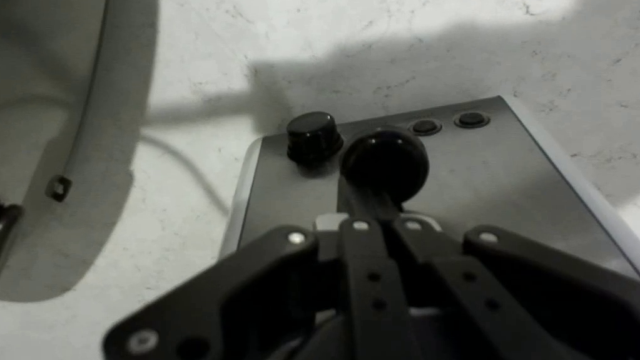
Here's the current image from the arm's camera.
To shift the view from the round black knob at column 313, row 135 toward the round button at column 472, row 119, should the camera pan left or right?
right

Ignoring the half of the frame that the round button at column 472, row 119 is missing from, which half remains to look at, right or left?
right

